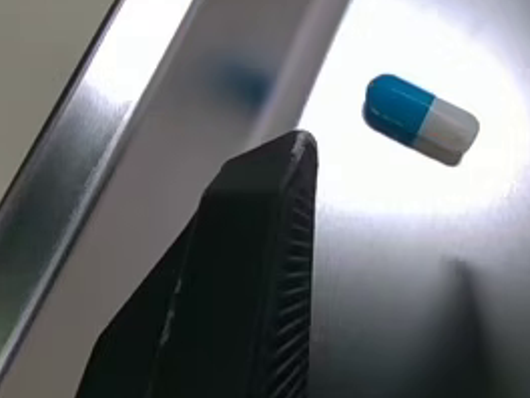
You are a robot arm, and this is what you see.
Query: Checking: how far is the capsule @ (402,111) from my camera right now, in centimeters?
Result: 13.5 cm, roughly.
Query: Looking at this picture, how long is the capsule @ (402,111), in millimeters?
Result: It's 20 mm long.
